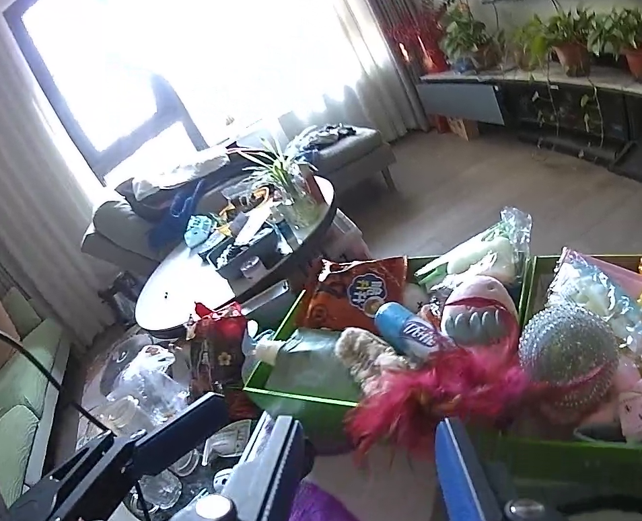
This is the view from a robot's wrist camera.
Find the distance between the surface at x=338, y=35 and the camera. approx. 2.31 meters
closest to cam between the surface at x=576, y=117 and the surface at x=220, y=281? the surface at x=220, y=281
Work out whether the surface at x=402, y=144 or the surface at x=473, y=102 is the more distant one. the surface at x=402, y=144
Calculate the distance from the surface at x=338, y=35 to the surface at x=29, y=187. approx. 2.03 meters
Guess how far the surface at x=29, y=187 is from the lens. approx. 1.97 meters
